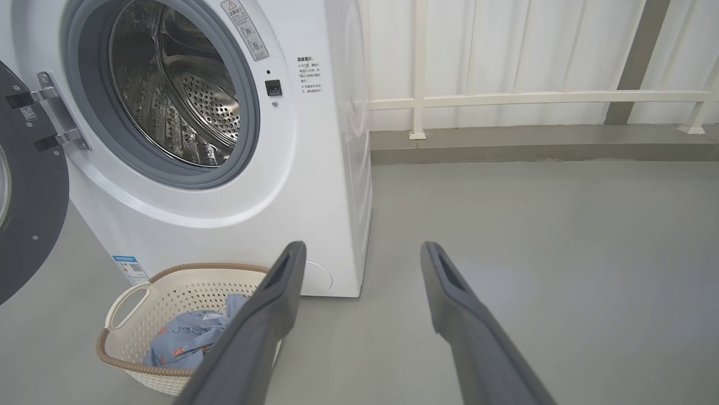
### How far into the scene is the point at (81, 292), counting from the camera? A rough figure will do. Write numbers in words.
Seventy-three centimetres

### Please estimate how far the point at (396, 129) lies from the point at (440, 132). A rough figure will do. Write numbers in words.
Nineteen centimetres

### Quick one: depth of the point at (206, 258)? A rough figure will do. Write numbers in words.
Sixty-one centimetres

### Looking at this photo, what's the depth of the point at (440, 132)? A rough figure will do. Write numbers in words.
One hundred thirty-one centimetres

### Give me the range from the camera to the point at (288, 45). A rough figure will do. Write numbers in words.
Thirty-seven centimetres

